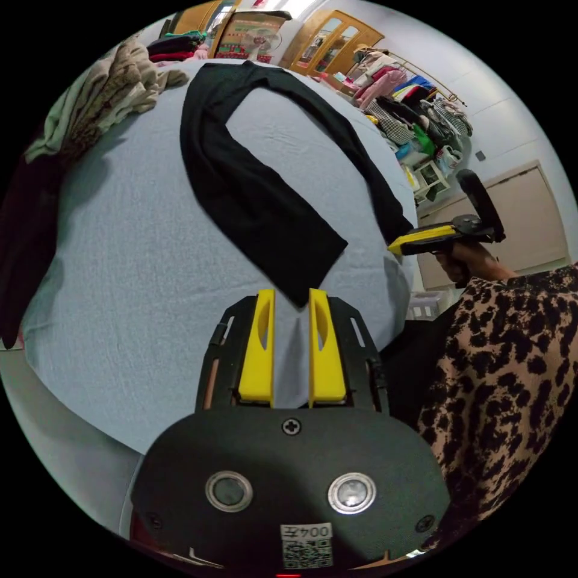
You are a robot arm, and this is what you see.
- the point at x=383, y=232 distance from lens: 42 cm.
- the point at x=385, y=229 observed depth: 42 cm.
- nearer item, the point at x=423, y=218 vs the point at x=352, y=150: The point at x=352, y=150.
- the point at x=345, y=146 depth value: 40 cm.
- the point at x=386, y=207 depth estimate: 42 cm.
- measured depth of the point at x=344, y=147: 40 cm.
